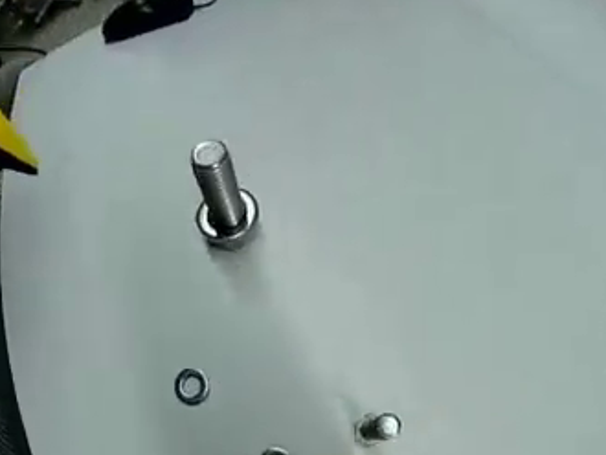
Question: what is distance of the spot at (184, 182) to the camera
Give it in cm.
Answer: ~26.3 cm

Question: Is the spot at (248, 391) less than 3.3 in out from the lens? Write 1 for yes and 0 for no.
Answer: 0

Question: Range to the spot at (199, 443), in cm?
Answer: ~17.3 cm

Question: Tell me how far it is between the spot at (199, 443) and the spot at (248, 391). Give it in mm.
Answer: ~39 mm

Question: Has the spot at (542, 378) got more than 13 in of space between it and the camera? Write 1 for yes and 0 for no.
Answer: 0

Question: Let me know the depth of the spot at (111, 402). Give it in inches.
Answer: ~7.3 in

